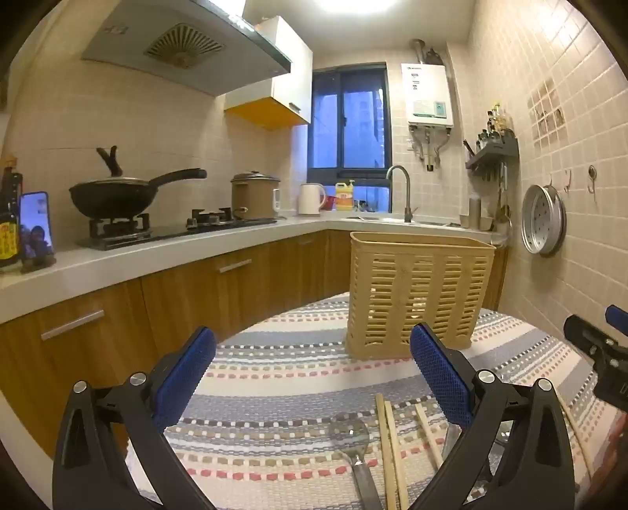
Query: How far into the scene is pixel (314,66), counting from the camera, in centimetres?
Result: In camera coordinates, pixel (314,66) has a depth of 168.9 centimetres.
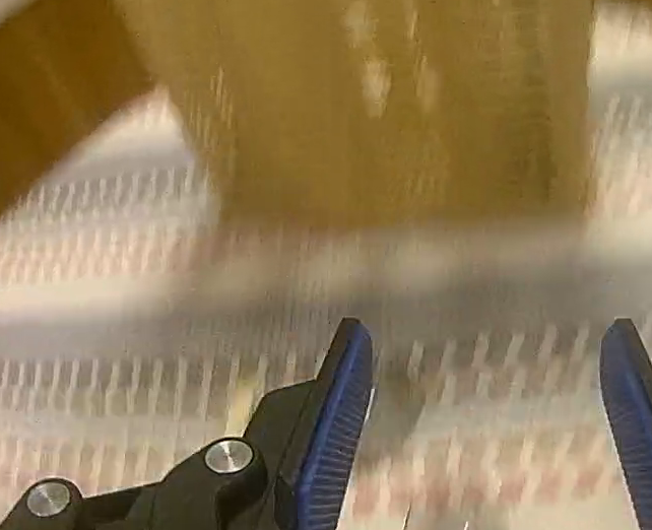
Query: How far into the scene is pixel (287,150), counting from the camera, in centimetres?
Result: In camera coordinates, pixel (287,150) has a depth of 27.9 centimetres.
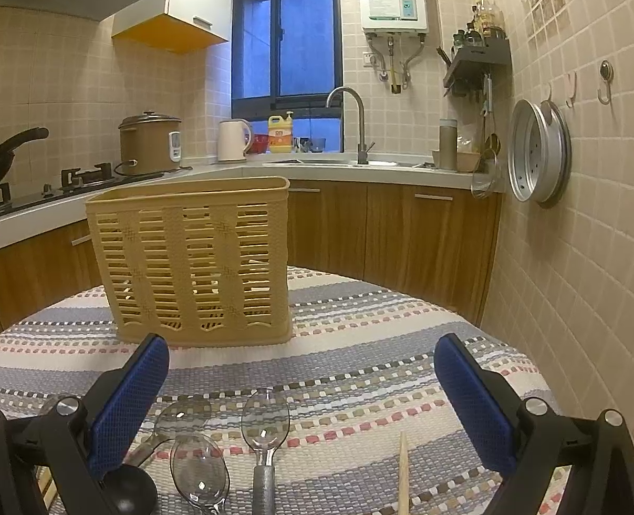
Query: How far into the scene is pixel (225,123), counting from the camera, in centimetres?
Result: In camera coordinates, pixel (225,123) has a depth of 160.3 centimetres.
